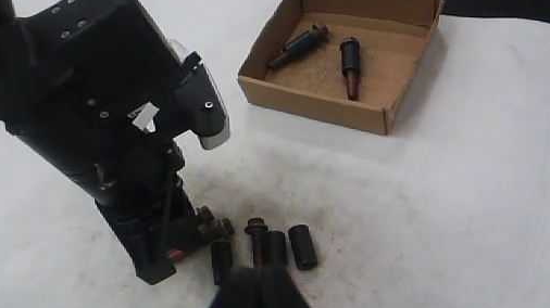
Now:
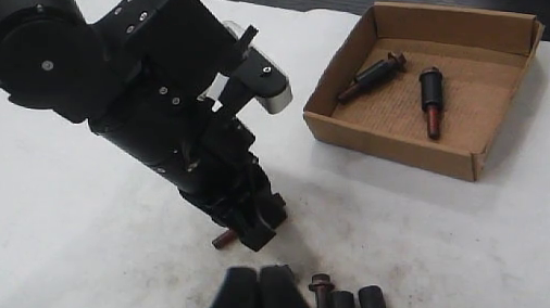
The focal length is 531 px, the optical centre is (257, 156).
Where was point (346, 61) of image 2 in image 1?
[275, 31]
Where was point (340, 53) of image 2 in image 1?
[270, 24]
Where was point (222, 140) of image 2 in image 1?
moved
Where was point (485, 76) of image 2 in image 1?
[396, 45]
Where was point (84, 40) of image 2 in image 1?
moved
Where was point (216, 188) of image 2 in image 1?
moved
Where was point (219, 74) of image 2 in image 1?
moved
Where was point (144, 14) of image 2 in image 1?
moved
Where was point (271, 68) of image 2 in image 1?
moved
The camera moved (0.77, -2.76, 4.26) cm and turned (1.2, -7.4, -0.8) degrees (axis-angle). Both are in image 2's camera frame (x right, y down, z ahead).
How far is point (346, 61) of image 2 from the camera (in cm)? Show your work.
In image 1: (275, 31)
Lens distortion: small
Corrected for the turn = (275, 31) rotated by (-1.2, 7.4, 0.8) degrees = (346, 42)
Parallax in y = 42 − 61 = -19 px
Pixels from centre = 42 − 156 = -114 px
Depth = (focal length × move down − pixels from centre × move ahead) ÷ parallax = (531 × (-2.76) − (-114) × 4.26) ÷ (-19) = (-1465.56 − (-485.64)) ÷ (-19) = -979.92 ÷ (-19) = 51.6 cm
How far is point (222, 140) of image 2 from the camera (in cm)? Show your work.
In image 1: it moved, so can't triangulate
Depth ≈ 37.5 cm
